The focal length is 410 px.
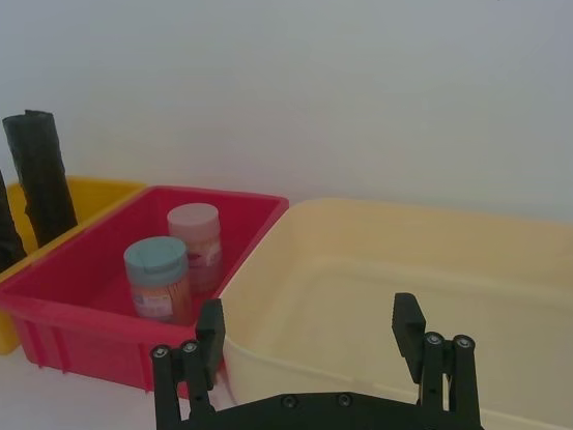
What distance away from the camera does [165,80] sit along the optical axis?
1.649 ft

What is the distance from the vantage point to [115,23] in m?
0.486

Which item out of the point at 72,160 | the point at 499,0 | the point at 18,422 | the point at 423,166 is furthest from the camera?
the point at 72,160

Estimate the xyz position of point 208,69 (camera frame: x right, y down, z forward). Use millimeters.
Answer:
(-92, -172, 483)

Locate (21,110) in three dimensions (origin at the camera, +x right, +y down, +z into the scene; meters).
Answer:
(-0.369, -0.146, 0.566)

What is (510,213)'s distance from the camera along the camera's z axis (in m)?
0.443

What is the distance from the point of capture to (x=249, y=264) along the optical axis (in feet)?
1.048

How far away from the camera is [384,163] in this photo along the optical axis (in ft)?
1.535

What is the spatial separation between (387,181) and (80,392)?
365mm

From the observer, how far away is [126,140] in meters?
0.548

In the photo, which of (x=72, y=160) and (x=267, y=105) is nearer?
(x=267, y=105)

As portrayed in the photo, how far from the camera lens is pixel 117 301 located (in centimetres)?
39.4

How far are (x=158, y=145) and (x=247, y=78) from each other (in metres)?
0.156

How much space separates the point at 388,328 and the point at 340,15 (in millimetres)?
312

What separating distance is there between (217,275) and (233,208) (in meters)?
0.092

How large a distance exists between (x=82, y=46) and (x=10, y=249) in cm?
28.1

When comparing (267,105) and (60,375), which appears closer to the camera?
(60,375)

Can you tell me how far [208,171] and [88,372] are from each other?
0.289 meters

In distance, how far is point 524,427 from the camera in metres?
0.183

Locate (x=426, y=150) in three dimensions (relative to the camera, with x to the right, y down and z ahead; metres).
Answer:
(0.155, -0.071, 0.448)

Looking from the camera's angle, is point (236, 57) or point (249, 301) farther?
point (236, 57)

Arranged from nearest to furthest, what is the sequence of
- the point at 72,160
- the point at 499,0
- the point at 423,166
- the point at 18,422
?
the point at 18,422, the point at 499,0, the point at 423,166, the point at 72,160

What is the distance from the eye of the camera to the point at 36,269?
0.331 metres
